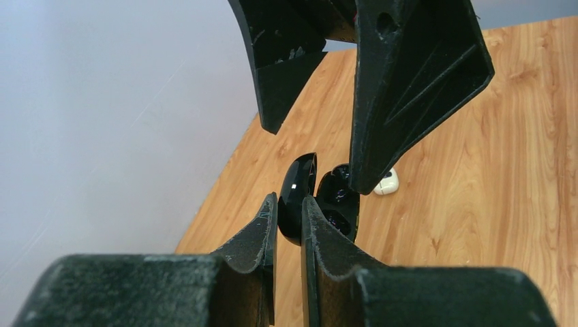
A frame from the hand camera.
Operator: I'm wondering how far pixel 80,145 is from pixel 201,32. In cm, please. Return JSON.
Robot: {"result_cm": 34.8}
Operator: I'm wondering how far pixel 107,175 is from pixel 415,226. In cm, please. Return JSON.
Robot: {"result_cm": 52.9}
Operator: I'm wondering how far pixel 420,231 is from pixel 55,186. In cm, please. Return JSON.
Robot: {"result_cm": 57.2}
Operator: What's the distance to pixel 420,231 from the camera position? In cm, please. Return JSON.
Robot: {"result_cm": 44.2}
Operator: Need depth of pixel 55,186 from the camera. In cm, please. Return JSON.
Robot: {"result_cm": 46.1}
